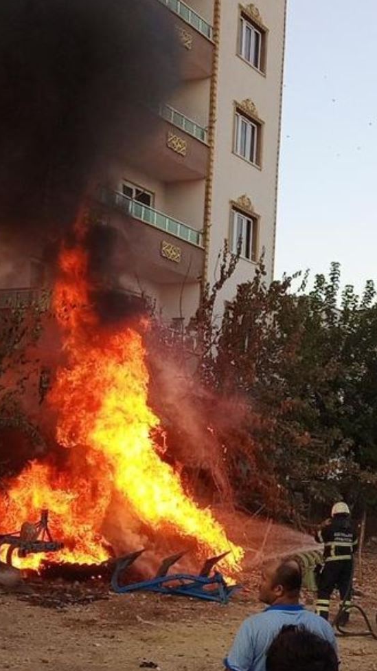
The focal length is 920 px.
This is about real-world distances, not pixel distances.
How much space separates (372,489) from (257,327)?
5689 mm

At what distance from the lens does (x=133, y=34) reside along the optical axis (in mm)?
18286

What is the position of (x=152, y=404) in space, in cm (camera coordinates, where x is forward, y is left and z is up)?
(1682, 65, -126)

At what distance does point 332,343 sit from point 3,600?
42.1 feet

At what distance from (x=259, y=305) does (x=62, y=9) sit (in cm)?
665

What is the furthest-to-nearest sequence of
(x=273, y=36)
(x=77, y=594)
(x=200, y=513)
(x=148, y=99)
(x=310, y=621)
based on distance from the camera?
(x=273, y=36) → (x=148, y=99) → (x=200, y=513) → (x=77, y=594) → (x=310, y=621)

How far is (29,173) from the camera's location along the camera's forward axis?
16679mm

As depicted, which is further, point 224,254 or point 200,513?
point 224,254

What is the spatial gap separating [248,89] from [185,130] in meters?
3.72

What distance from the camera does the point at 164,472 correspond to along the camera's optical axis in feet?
52.6

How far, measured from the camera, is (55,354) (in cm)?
1646

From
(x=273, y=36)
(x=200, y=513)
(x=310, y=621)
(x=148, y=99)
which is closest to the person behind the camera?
(x=310, y=621)

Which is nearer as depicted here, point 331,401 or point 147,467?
point 147,467

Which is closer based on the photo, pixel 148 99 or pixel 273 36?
pixel 148 99

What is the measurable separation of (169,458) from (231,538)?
1.88 metres

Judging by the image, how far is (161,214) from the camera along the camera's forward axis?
20415mm

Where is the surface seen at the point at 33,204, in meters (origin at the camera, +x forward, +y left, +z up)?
(16.83, 2.80, 2.36)

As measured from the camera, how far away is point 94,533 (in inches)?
594

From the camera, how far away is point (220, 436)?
58.2 feet

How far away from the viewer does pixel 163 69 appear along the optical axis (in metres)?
19.5

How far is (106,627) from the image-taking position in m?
10.8

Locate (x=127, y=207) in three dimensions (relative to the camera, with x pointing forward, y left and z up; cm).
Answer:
(1921, 126, 264)

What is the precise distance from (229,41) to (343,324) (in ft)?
25.0
